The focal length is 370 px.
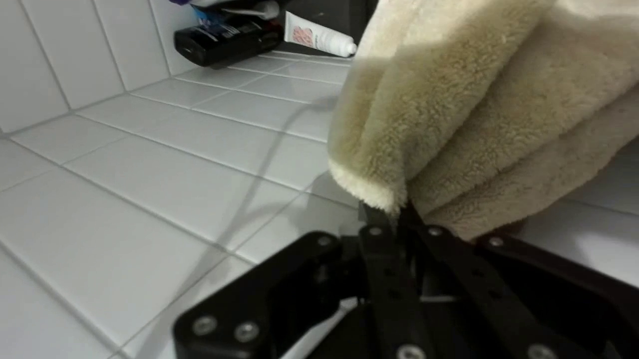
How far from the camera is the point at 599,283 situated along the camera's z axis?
10.0cm

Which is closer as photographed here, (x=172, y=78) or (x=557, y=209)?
(x=557, y=209)

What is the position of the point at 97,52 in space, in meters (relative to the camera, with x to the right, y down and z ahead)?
(-0.278, -0.159, 0.458)

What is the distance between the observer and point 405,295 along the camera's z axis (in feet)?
0.291

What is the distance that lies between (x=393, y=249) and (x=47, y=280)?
0.694ft

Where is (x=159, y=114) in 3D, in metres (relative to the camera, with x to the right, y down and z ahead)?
(-0.187, -0.076, 0.424)

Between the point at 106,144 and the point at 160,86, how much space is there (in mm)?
172

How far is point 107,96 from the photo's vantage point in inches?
18.88

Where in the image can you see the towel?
(449, 109)

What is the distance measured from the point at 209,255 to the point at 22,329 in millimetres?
97

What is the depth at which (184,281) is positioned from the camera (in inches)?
8.11

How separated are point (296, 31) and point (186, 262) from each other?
45.5 cm

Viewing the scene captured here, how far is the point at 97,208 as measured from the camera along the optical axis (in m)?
0.273

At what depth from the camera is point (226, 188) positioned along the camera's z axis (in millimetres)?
281

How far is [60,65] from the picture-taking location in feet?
1.416

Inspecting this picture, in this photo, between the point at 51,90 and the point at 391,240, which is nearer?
the point at 391,240

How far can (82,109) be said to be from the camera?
18.11 inches

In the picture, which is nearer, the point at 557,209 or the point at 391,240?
the point at 391,240
